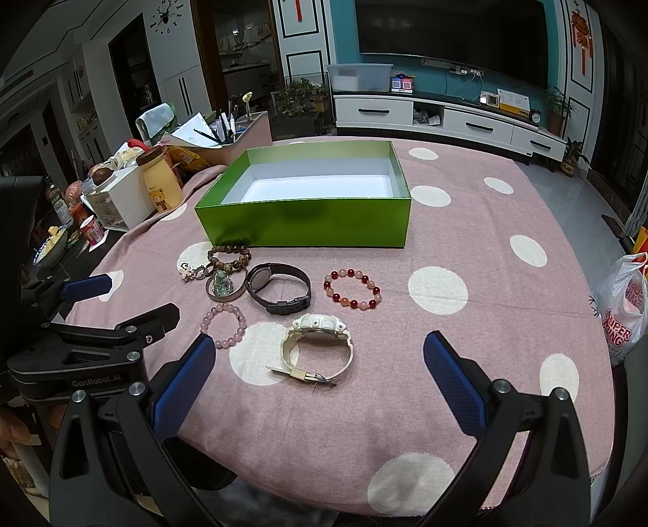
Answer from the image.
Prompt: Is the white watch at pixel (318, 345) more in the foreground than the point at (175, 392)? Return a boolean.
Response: false

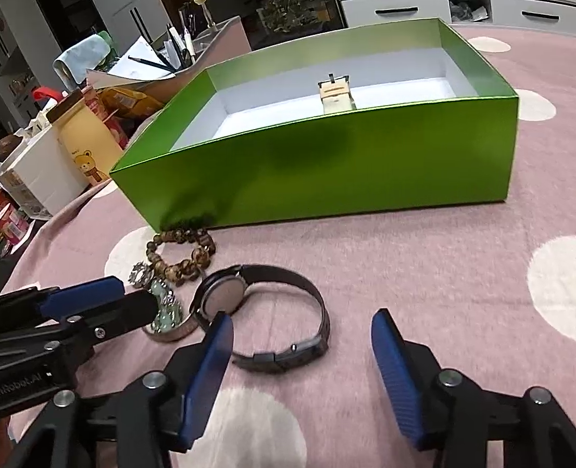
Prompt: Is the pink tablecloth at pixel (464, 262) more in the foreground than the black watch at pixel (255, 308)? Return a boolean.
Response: true

